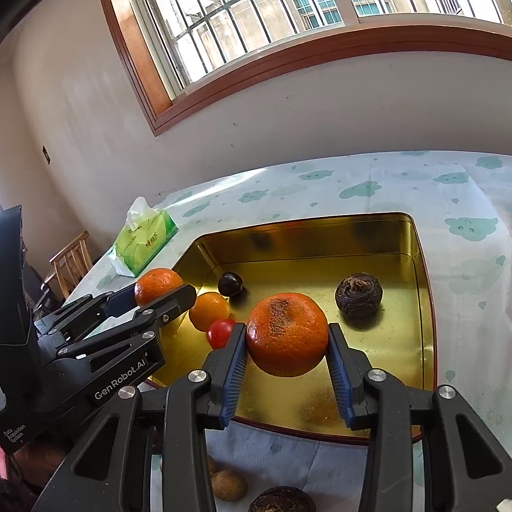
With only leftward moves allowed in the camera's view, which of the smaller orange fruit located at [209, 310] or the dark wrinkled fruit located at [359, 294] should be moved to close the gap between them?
The dark wrinkled fruit.

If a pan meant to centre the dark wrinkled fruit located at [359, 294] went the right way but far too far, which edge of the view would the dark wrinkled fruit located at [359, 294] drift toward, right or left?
Left.

